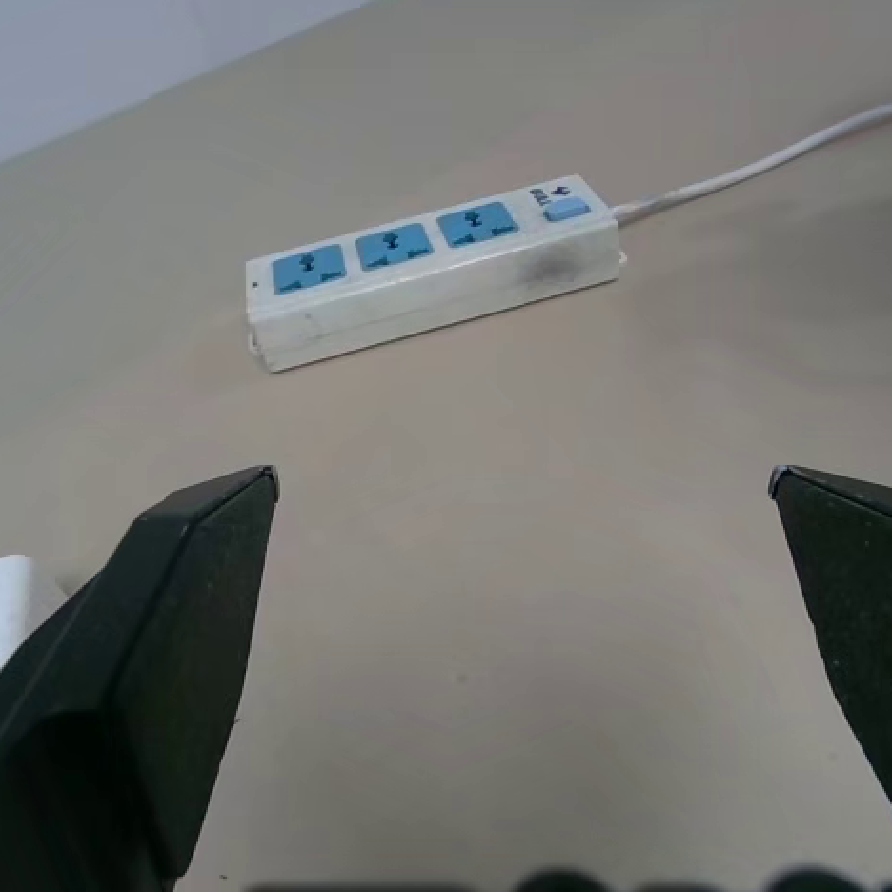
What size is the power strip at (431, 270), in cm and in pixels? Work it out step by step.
Physical size ≈ 16.1 cm
Opposite edges: (249, 319), (615, 221)
Size in pixels = √((615 − 249)² + (319 − 221)²) = 379 px
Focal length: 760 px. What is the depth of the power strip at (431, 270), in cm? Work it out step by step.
Depth = focal length × physical size / size in pixels = 760 × 16.1 / 379 = 32.3 cm
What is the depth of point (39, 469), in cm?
30.0
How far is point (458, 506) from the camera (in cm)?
25.6
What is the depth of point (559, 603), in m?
0.224
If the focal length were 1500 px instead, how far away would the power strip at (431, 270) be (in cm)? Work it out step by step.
Depth = focal length × physical size / size in pixels = 1500 × 16.1 / 379 = 63.7 cm
